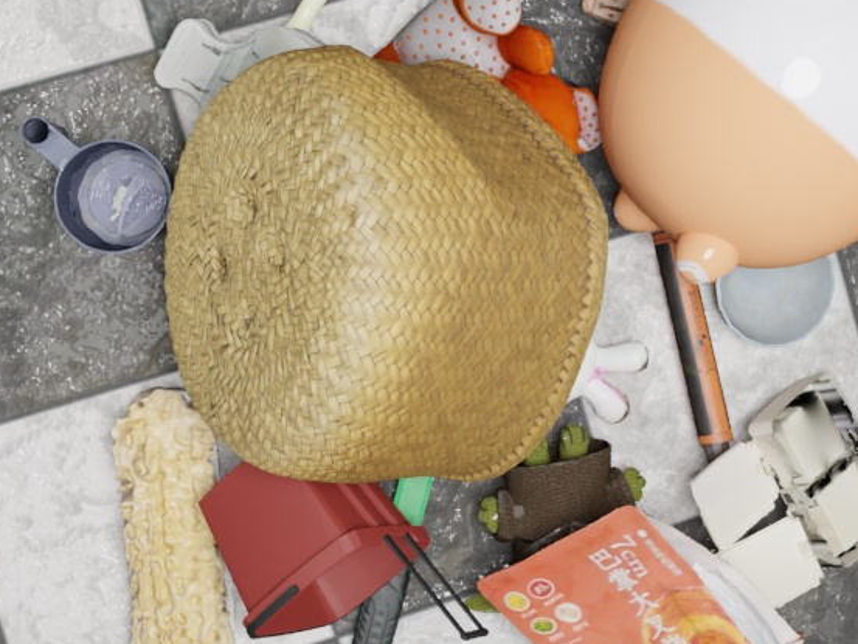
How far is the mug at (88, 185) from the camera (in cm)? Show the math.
Edges: (24, 122), (161, 230)
Physical size ~ 13.2 cm
Apparent size = sqrt((161 - 24)**2 + (230 - 122)**2) = 174 px
Focal length ~ 1420 px
Depth = focal length * physical size / apparent size = 1420 * 13.2 / 174 = 107.7 cm
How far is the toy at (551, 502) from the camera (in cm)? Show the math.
Edges: (507, 562), (638, 473)
Physical size ~ 12.8 cm
Apparent size = sqrt((638 - 507)**2 + (562 - 473)**2) = 158 px
Depth = focal length * physical size / apparent size = 1420 * 12.8 / 158 = 115.0 cm
